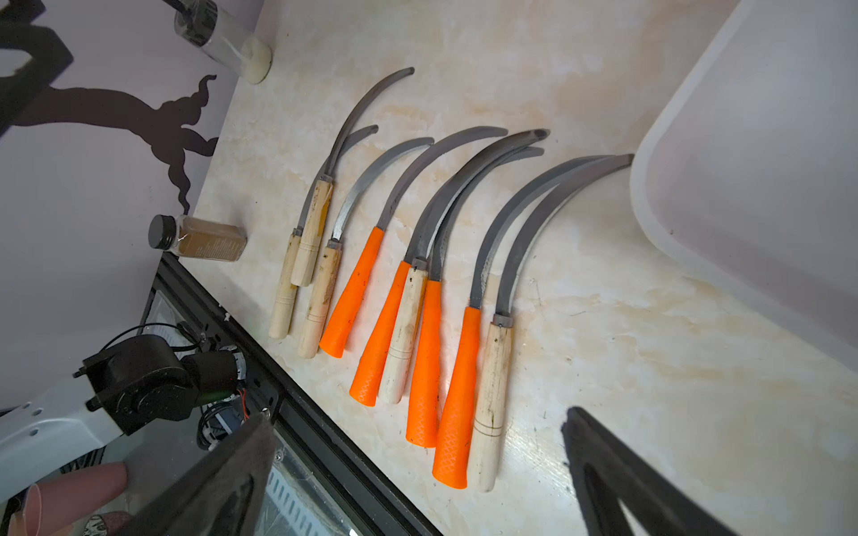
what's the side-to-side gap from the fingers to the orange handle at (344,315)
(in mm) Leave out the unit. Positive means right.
-89
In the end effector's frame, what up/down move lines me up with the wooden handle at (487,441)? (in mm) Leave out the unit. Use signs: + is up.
-158
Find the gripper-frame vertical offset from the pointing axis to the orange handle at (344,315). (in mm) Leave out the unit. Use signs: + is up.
-119
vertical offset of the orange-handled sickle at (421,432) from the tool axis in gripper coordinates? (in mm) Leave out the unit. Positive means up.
-177
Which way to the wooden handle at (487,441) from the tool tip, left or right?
right
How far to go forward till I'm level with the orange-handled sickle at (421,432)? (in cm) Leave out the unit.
12.5
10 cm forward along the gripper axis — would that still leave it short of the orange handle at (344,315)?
Yes.
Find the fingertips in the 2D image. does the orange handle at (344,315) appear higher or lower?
Higher.
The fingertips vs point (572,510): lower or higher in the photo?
Higher.
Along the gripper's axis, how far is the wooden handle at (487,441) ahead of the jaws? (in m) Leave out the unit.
0.104
